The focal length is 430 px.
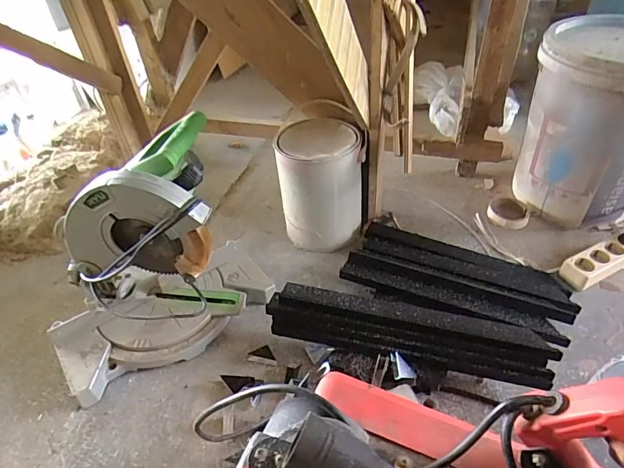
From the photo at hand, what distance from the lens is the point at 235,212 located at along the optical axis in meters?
1.070

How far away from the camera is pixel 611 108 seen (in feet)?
2.363

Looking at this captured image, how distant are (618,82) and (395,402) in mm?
661

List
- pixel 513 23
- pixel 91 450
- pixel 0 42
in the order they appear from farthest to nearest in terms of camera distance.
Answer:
pixel 513 23 > pixel 0 42 > pixel 91 450

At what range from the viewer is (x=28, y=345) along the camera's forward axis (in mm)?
792

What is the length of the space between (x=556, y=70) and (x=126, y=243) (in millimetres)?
813

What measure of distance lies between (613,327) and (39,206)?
1.186 metres

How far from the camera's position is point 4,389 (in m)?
0.721

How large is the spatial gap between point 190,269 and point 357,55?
17.30 inches

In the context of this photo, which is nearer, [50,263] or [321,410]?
[321,410]

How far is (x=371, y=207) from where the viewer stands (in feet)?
3.085

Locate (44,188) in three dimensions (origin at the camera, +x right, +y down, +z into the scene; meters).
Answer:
(-0.616, -0.105, 1.021)

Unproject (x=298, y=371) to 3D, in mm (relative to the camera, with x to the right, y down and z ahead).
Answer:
(-22, 226, 700)

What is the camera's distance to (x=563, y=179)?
0.854 m

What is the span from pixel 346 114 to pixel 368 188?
159 millimetres

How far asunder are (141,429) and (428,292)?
524mm

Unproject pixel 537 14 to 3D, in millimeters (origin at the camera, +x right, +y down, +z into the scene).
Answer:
(673, -653, 1249)

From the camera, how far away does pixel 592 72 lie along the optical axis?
699mm

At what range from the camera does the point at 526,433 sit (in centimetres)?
32.5

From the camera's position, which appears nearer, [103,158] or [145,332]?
[145,332]

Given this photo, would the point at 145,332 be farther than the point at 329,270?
No

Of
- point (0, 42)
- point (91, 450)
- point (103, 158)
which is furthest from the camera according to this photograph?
point (103, 158)

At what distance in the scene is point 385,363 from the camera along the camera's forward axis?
684 mm
